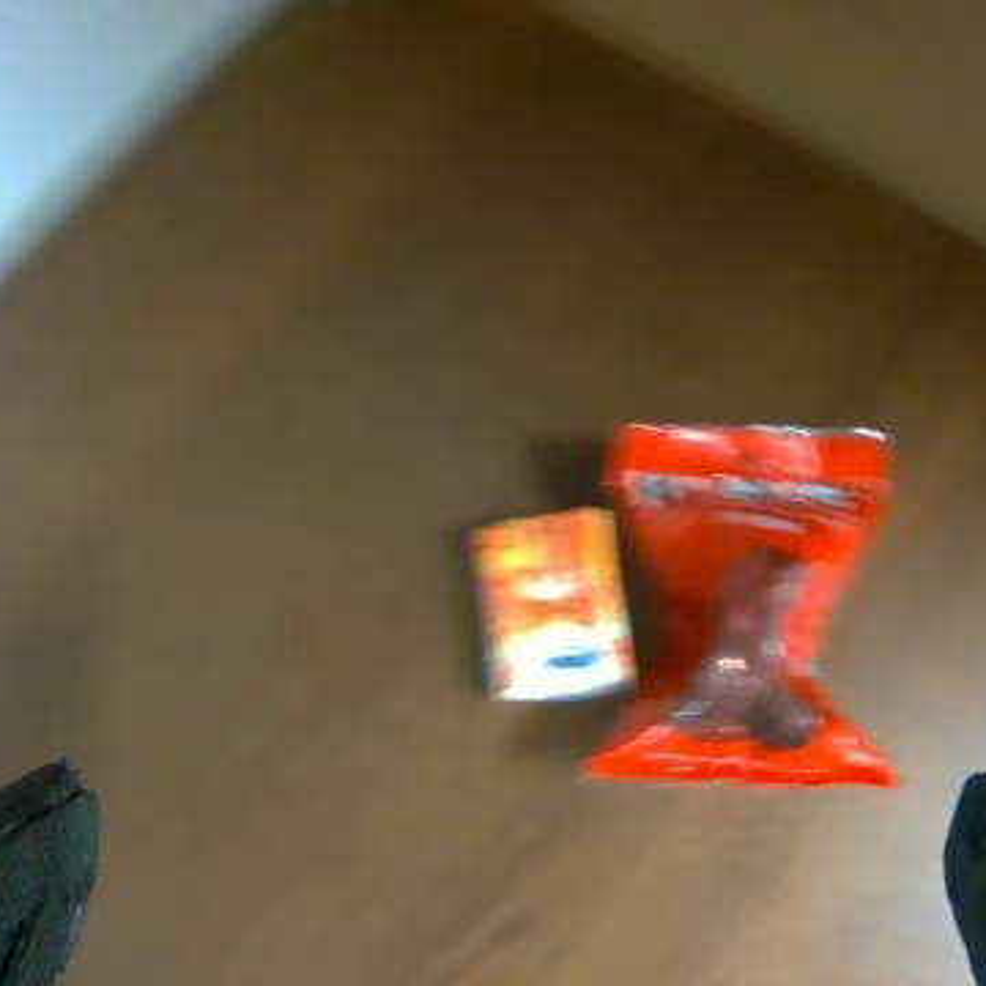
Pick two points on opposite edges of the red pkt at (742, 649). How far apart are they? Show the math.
True size ≈ 13.5 cm
Opposite edges: (740, 781), (747, 428)
Size in pixels = sqrt((747 - 740)^2 + (781 - 428)^2) = 353 px
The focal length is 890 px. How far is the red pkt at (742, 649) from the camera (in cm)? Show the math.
Distance from the camera = focal length * true size / size in pixels = 890 * 13.5 / 353 = 34.0 cm
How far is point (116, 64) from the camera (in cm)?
47.1
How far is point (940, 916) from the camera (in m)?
0.342
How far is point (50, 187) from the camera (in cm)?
48.2
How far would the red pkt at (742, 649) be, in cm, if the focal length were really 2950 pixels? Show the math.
Distance from the camera = focal length * true size / size in pixels = 2950 * 13.5 / 353 = 112.8 cm
